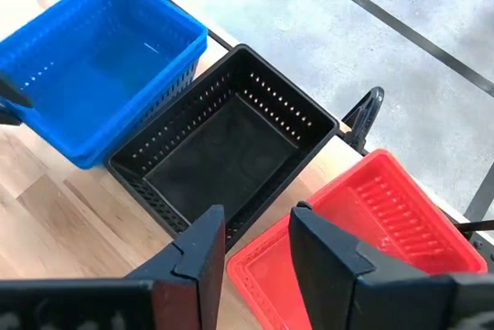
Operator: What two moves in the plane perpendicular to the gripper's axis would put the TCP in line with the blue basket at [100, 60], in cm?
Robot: left by 16.0, up by 5.1
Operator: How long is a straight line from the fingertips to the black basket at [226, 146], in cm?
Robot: 21.5
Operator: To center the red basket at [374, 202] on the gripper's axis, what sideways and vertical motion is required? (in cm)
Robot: right by 12.9, down by 7.8
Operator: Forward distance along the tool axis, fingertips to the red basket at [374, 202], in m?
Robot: 0.161
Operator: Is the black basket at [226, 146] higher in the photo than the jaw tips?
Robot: yes
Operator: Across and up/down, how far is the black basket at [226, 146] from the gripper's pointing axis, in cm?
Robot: left by 1.5, down by 3.6
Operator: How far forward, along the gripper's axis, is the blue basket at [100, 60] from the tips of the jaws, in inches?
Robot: 10.4
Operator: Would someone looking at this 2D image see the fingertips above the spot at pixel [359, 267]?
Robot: yes
